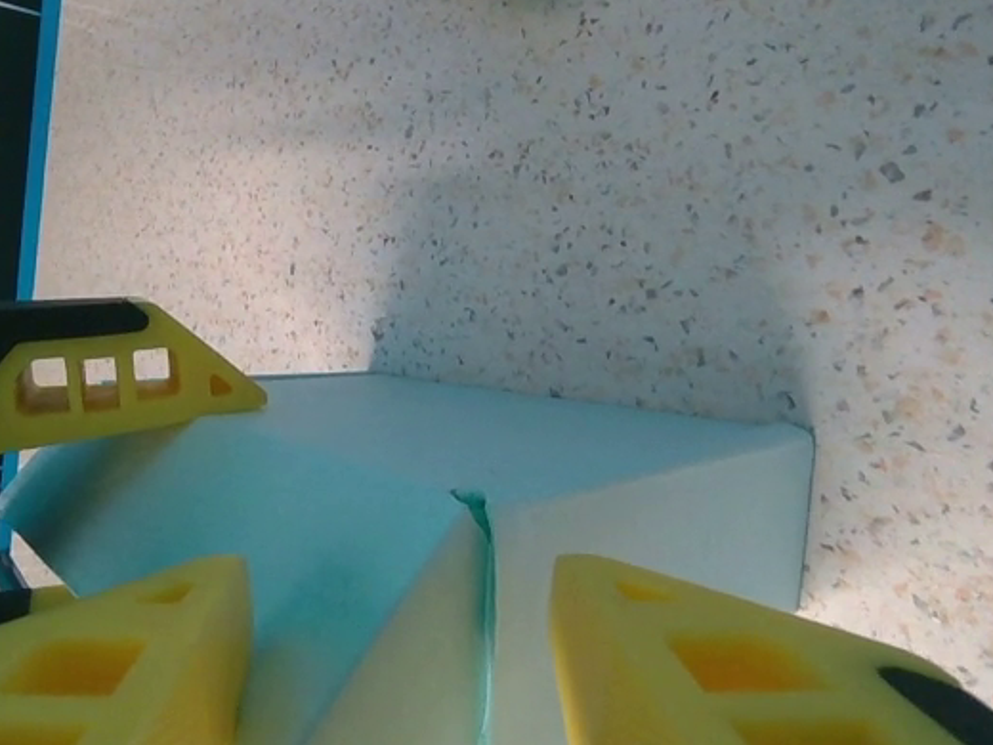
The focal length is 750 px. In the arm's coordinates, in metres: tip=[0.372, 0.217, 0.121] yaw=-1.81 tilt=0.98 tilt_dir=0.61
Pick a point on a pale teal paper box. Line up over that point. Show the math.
Pale teal paper box: pixel (352, 499)
Where the gripper would land: (401, 591)
Gap right in the picture ≈ -0.018 m
Gap up in the picture ≈ 0.009 m
Picture right, in the arm's axes = (cos(yaw), sin(yaw)) = (cos(-1.81), sin(-1.81)) = (-0.237, -0.972)
Picture up, in the arm's axes = (-sin(yaw), cos(yaw)) = (0.972, -0.237)
Move = gap right × picture right + gap up × picture up = -0.018 × (-0.237, -0.972) + 0.009 × (0.972, -0.237) = (0.013, 0.015) m
Target = tip + move = (0.372, 0.217) + (0.013, 0.015) = (0.385, 0.232) m
Length of the move = √(0.013² + 0.015²) = 0.01985 m
Lined up before moving (within 0.02 m)? 0.01985 < 0.02, so yes
